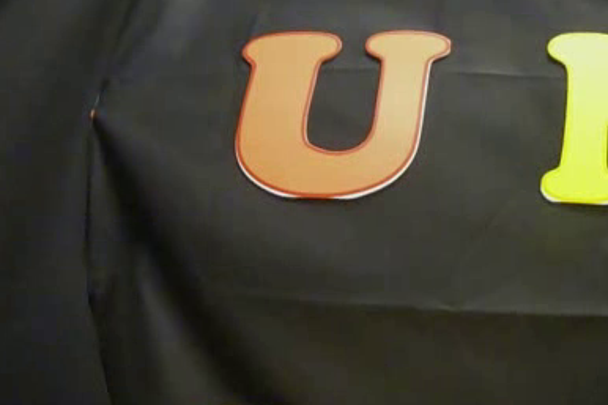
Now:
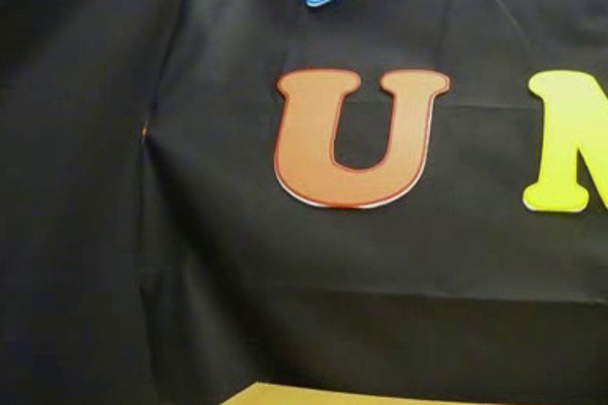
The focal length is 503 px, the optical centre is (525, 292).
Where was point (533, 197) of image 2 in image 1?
[553, 186]
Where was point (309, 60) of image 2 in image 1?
[282, 23]
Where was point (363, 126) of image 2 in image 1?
[344, 98]
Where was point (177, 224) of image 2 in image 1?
[129, 221]
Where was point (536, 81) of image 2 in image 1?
[557, 44]
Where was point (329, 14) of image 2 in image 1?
out of view
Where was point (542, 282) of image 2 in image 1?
[565, 293]
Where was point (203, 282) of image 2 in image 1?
[160, 290]
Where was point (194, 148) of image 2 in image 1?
[148, 131]
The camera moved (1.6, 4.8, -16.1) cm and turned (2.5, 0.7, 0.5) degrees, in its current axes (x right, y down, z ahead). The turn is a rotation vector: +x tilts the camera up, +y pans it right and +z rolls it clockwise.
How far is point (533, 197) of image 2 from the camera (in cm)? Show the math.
Match in image 1: (553, 186)
Lens distortion: too large to triangulate
Depth by eye ≈ 82.7 cm
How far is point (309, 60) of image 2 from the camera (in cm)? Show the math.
Match in image 1: (282, 23)
Lens distortion: too large to triangulate
Depth by eye ≈ 77.3 cm
